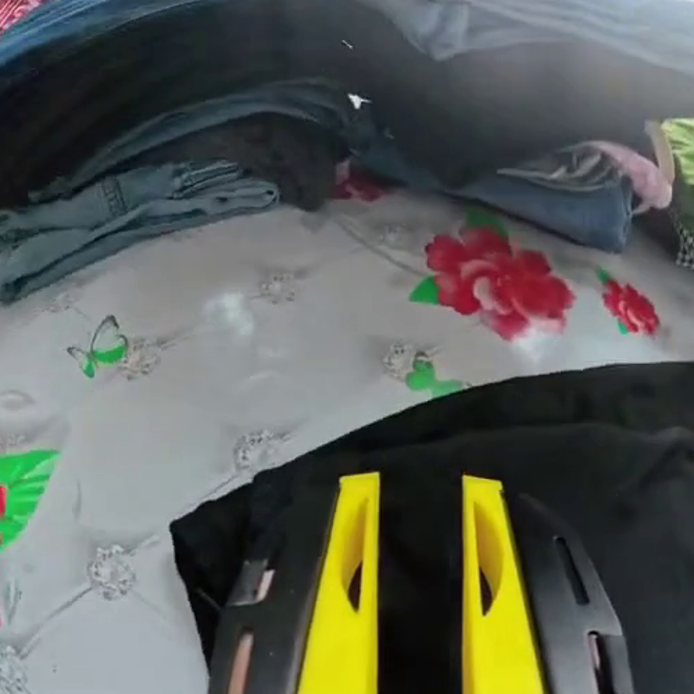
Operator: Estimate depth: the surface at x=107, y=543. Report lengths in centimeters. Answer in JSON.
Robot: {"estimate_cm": 25.3}
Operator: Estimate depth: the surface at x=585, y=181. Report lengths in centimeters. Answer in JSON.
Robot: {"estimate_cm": 37.8}
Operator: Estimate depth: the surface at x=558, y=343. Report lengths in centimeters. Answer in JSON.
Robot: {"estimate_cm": 39.8}
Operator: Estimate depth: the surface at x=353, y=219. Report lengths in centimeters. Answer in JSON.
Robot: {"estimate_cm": 46.9}
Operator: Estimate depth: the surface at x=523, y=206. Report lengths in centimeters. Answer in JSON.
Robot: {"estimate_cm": 41.4}
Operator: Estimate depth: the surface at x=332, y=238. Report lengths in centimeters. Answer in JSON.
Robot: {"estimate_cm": 44.8}
